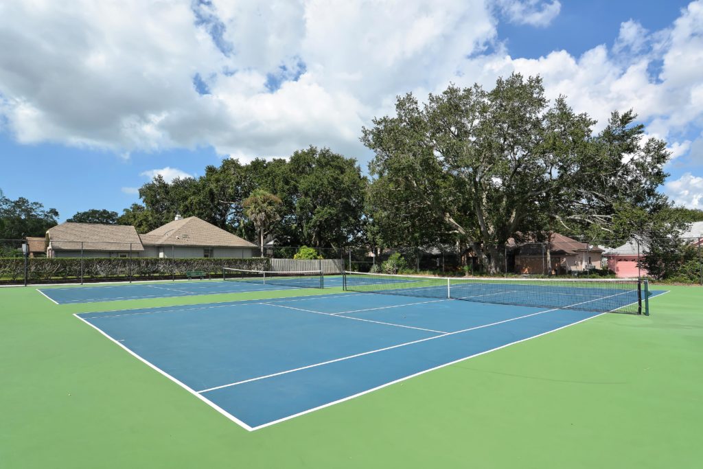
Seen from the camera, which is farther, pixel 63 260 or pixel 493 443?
pixel 63 260

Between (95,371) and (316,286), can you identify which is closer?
(95,371)

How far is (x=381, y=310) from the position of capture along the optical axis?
1398 centimetres

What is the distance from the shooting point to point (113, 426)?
14.8 ft

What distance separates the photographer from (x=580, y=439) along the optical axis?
13.5ft

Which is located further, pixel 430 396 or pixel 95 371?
pixel 95 371

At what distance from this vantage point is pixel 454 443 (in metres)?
4.02

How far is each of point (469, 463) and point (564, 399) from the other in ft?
7.80

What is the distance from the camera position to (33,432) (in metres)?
4.36

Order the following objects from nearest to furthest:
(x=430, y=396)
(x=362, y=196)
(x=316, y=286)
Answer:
(x=430, y=396)
(x=316, y=286)
(x=362, y=196)

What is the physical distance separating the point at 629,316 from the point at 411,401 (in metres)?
10.6

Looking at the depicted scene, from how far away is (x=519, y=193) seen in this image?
33.7 m

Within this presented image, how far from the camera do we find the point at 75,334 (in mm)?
9914

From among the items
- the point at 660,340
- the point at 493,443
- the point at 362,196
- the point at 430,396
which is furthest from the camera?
the point at 362,196

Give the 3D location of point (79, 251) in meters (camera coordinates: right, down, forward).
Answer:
(-23.50, 1.48, 35.06)

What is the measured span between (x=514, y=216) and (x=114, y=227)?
3850 cm

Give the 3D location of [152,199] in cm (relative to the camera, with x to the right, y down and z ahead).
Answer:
(-3267, -576, 6675)

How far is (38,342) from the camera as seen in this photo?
8969mm

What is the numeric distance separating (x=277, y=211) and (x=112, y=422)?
40707mm

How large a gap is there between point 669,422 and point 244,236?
49.0m

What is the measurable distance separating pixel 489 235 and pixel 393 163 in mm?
11143

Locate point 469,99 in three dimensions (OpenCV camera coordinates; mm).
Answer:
(10097, -11473, 34625)

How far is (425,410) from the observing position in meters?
4.95
